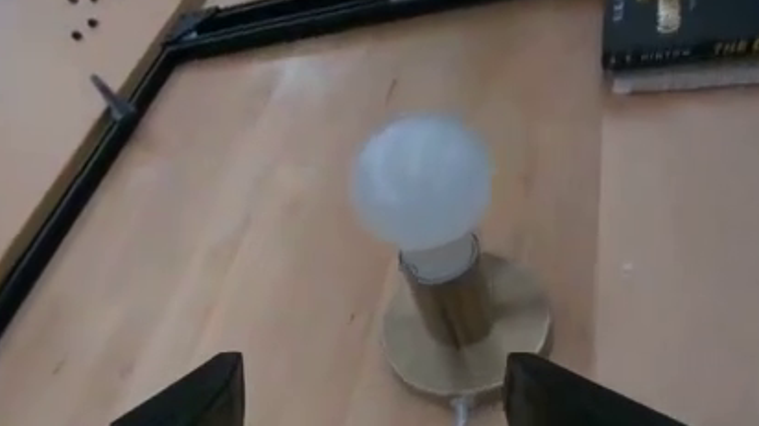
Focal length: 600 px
**What's the depth to the lightbulb? Roughly is fine.**
Its depth is about 0.24 m.

**Verify: width of the lightbulb > 0.03 m?**
Yes

**Please give distance of the book at (758, 8) from the lightbulb at (420, 187). Roughly is fine.**
They're about 0.32 m apart.

**So how far away from us is the book in this picture? Roughly is fine.**
0.39 m from the camera.

